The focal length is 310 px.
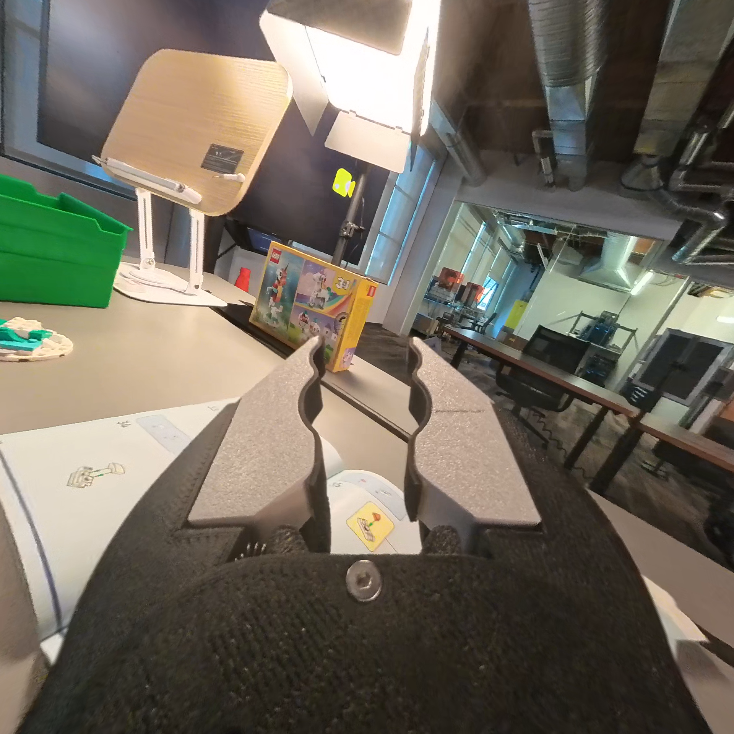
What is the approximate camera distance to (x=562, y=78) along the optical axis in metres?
2.38

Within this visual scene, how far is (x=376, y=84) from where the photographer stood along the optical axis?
0.50m

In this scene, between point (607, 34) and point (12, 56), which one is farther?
point (607, 34)

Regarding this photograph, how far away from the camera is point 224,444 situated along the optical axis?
0.264 feet

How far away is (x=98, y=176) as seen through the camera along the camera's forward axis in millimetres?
2198

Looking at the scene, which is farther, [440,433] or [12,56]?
[12,56]

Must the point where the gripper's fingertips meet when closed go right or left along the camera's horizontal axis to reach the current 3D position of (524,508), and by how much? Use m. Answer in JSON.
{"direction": "right", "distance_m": 0.034}

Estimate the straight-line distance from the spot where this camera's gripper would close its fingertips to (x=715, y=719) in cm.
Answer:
28.1

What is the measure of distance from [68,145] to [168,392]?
1409 mm

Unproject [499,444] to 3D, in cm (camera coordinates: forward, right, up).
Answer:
(8.0, 3.4, -2.0)

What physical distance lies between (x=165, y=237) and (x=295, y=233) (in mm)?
1520

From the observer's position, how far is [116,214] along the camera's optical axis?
2342 millimetres

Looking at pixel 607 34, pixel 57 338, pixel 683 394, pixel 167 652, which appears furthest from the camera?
pixel 607 34

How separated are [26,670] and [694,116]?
4.43 m

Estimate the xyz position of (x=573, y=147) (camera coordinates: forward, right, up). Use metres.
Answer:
(3.191, 2.141, 2.276)

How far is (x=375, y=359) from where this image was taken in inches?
137.07

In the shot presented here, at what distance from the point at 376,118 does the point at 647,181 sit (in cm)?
441.6

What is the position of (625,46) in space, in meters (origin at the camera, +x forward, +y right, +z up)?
(2.481, 2.080, 2.586)

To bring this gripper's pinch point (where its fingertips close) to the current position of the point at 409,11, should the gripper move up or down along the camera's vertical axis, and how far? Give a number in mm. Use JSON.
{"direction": "up", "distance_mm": 409}

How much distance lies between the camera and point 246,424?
0.284ft

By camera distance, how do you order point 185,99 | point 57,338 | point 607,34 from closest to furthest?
point 57,338, point 185,99, point 607,34

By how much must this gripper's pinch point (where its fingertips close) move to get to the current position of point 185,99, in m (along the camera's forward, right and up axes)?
(0.342, -0.292, 0.417)

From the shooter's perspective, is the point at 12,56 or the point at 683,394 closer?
the point at 683,394

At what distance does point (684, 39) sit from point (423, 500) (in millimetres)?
3369

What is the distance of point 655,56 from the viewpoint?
97.43 inches

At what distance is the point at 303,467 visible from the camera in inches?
2.91

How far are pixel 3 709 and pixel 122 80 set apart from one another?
167.3 cm
